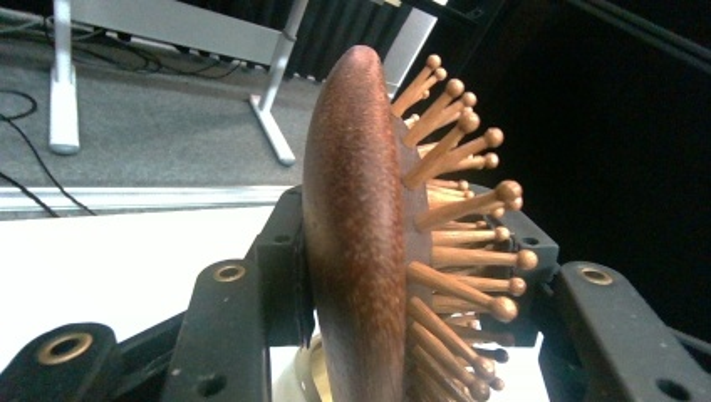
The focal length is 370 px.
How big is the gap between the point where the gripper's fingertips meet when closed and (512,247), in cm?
3.9

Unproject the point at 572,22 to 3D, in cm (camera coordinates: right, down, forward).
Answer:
(63.9, -52.7, 106.2)

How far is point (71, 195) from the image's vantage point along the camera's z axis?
98.9 centimetres

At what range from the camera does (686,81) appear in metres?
0.873

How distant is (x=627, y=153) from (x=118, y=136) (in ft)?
5.119

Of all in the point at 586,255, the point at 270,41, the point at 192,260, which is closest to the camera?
the point at 192,260

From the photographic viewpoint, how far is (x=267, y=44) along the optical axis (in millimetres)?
1490

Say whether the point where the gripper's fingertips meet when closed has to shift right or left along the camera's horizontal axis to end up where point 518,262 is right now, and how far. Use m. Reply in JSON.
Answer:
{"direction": "right", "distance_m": 0.027}

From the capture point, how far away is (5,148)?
3.335 feet

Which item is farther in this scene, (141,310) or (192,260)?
(192,260)

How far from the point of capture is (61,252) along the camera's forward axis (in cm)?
25.7

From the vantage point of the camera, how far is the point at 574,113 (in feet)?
3.542

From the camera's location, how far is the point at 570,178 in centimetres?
108.9

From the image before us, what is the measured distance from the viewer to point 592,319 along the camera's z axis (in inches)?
2.38

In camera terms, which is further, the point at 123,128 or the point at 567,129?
the point at 123,128

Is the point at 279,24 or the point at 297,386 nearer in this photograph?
the point at 297,386

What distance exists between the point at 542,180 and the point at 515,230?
1.201 m

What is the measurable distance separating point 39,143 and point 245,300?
1.377 m

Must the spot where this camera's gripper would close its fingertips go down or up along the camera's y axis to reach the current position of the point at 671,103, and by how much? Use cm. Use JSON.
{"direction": "up", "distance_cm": 25.3}

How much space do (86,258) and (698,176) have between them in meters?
1.191

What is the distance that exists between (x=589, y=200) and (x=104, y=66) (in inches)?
72.03

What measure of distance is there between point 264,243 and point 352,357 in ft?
0.100

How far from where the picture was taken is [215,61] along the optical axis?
1.885 meters

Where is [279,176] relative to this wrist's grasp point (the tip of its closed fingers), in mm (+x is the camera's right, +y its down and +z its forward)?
(-309, -105, 1315)

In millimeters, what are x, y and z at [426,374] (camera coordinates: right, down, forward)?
(15, 37, 78)

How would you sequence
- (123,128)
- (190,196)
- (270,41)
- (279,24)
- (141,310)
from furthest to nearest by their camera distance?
1. (279,24)
2. (270,41)
3. (123,128)
4. (190,196)
5. (141,310)

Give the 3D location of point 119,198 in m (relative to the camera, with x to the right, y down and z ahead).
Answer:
(-0.682, -0.009, 1.047)
